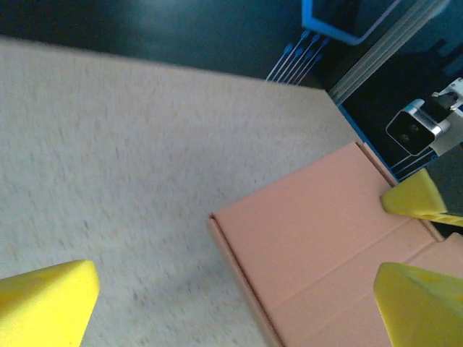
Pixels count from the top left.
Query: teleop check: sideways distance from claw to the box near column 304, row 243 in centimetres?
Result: right: 5.1
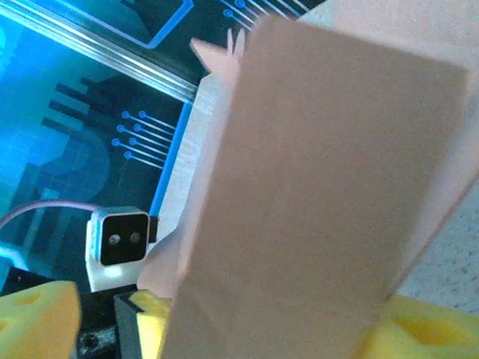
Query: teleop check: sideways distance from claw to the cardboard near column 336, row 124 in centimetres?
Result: right: 2.1
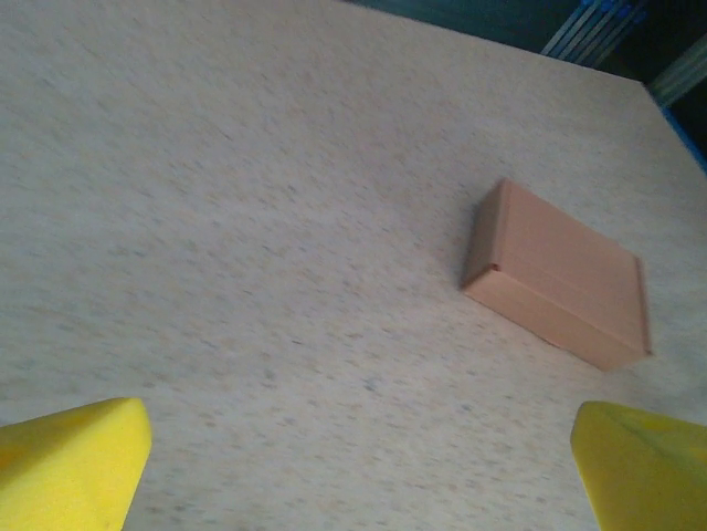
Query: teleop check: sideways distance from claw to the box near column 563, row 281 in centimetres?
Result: right: 15.7
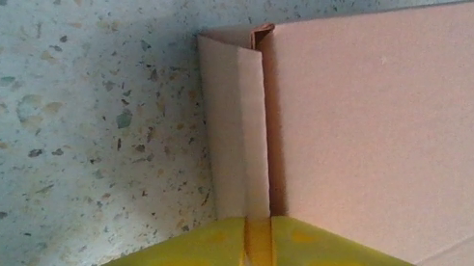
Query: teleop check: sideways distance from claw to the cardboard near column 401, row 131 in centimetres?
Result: right: 4.1
